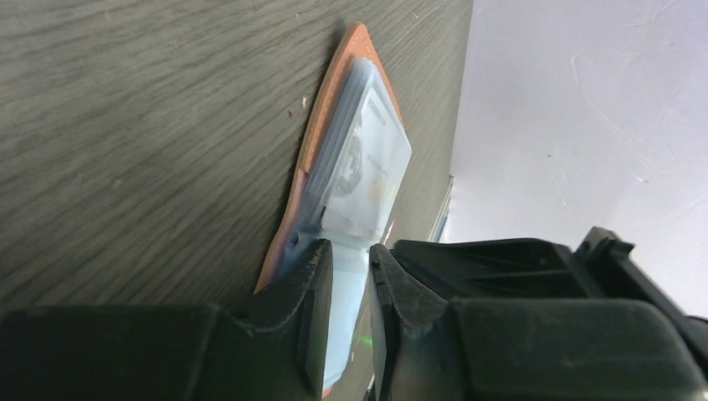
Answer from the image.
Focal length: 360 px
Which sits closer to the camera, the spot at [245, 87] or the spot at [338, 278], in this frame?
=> The spot at [245, 87]
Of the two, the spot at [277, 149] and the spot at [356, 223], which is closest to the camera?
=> The spot at [277, 149]
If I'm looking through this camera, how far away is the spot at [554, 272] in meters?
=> 0.162 metres
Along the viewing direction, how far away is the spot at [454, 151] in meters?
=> 0.559 metres
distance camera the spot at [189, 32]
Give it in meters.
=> 0.073 metres
